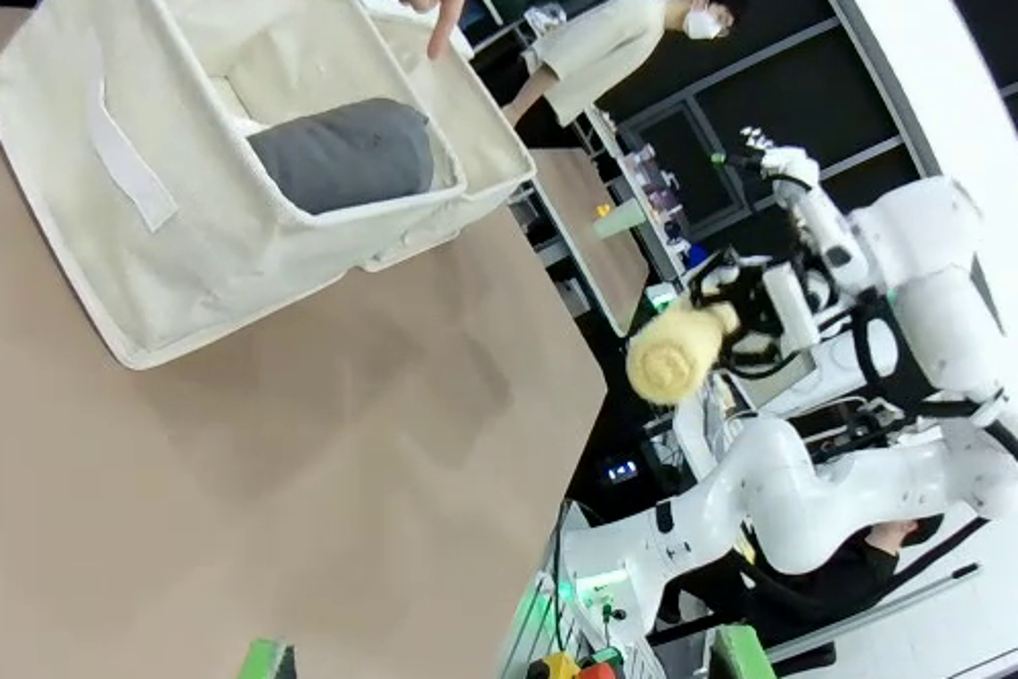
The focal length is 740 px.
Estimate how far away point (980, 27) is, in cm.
294.1
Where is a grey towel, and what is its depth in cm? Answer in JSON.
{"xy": [364, 150], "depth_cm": 40.3}
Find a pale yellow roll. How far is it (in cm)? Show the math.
Pixel: (673, 352)
Opposite edges: (655, 321), (707, 373)
Size in pixels = √((707 - 655)² + (373 - 321)²) = 74 px
Physical size ≈ 7.2 cm
Depth = focal length × physical size / size in pixels = 740 × 7.2 / 74 = 72.0 cm
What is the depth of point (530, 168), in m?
0.81
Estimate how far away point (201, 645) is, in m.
0.34
